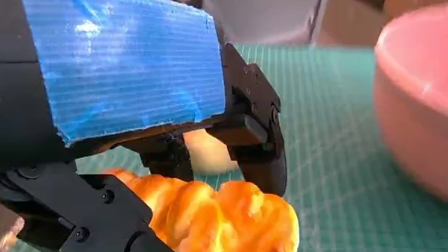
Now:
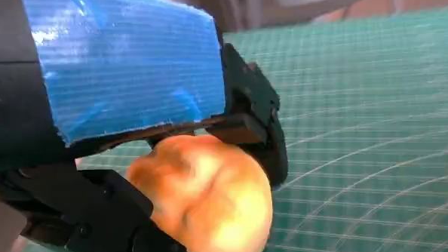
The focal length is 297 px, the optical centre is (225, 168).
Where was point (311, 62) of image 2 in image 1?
hidden
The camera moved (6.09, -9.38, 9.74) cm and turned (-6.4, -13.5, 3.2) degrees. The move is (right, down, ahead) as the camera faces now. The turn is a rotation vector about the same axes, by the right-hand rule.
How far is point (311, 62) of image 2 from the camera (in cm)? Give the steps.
Match in image 1: hidden, so can't triangulate
Depth by eye ≈ 25.4 cm
